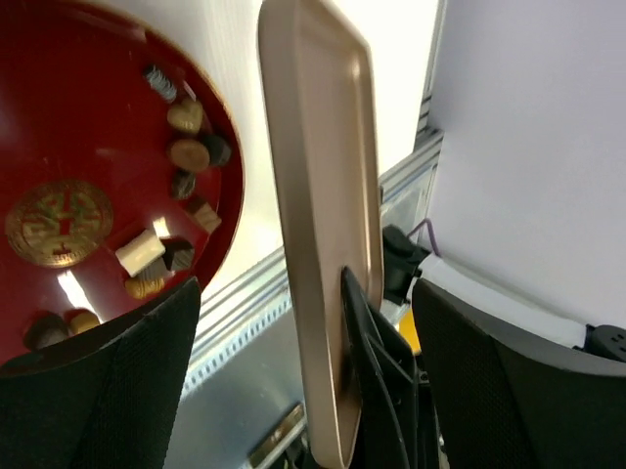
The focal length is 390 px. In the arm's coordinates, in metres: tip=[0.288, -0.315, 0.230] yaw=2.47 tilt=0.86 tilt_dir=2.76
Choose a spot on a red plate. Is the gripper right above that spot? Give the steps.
Red plate: at (83, 124)
Spot straight below the gripper: (76, 136)
Gap right in the picture ≈ 0.007 m
Gap up in the picture ≈ 0.006 m
Picture right, in the arm's axes = (cos(yaw), sin(yaw)) = (cos(2.47), sin(2.47)) = (-0.783, 0.622)
Picture up, in the arm's axes = (-sin(yaw), cos(yaw)) = (-0.622, -0.783)
Move = gap right * picture right + gap up * picture up = 0.007 * (-0.783, 0.622) + 0.006 * (-0.622, -0.783) = (-0.009, 0.000) m
Target = tip + move = (0.288, -0.315) + (-0.009, 0.000) = (0.279, -0.315) m
Length of the move = sqrt((-0.009)^2 + 0.000^2) = 0.009 m
Lined up (within 0.02 m)? 0.009 < 0.02, so yes
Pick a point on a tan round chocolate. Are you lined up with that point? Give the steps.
Tan round chocolate: at (188, 153)
Spot straight below the gripper: (76, 136)
Gap right in the picture ≈ 0.071 m
Gap up in the picture ≈ -0.033 m
Picture right, in the arm's axes = (cos(yaw), sin(yaw)) = (cos(2.47), sin(2.47)) = (-0.783, 0.622)
Picture up, in the arm's axes = (-sin(yaw), cos(yaw)) = (-0.622, -0.783)
Move = gap right * picture right + gap up * picture up = 0.071 * (-0.783, 0.622) + (-0.033) * (-0.622, -0.783) = (-0.035, 0.070) m
Target = tip + move = (0.288, -0.315) + (-0.035, 0.070) = (0.253, -0.245) m
Length of the move = sqrt((-0.035)^2 + 0.070^2) = 0.078 m
Lined up (within 0.02 m)? 0.078 >= 0.02, so no
